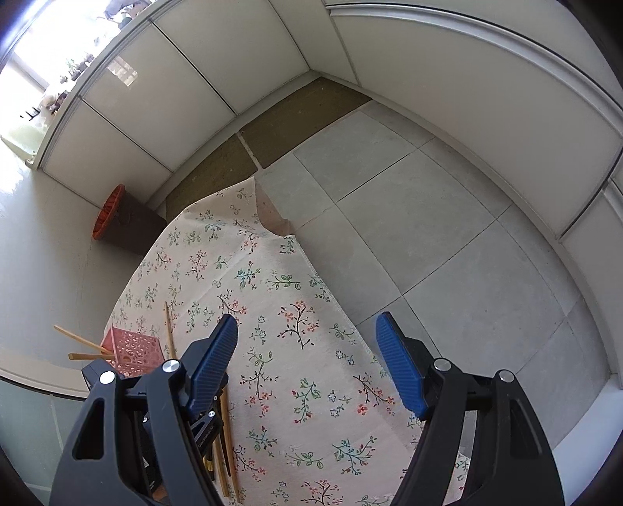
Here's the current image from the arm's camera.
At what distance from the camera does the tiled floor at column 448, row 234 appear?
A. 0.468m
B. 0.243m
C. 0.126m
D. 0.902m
A.
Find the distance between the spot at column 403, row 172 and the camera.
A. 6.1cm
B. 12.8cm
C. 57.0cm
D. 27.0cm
C.
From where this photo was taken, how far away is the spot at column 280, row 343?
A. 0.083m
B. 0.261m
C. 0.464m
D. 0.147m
B.
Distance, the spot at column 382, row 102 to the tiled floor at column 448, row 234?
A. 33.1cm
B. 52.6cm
B.
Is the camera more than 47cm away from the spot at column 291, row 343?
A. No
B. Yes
A.
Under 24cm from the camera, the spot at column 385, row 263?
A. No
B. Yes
A.
